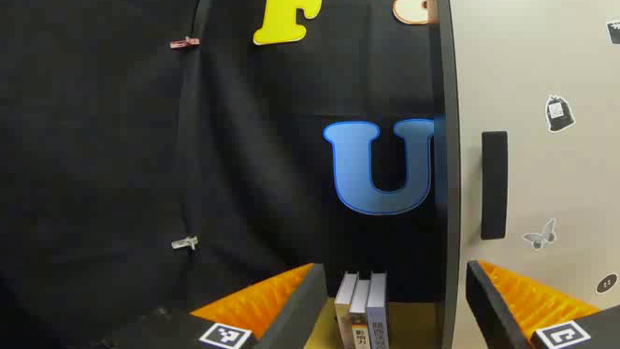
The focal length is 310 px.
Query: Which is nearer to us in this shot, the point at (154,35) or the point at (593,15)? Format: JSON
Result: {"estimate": "point at (593,15)"}
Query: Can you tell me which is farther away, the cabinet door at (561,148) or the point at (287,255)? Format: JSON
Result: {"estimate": "point at (287,255)"}
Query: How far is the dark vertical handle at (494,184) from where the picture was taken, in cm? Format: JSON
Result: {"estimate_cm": 26.4}
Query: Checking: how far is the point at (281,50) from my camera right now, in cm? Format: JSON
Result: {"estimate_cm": 80.7}
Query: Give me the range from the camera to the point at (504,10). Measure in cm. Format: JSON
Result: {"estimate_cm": 24.6}
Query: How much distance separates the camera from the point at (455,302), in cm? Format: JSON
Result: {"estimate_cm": 33.6}
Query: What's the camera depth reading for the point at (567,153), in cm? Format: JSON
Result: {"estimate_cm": 24.8}
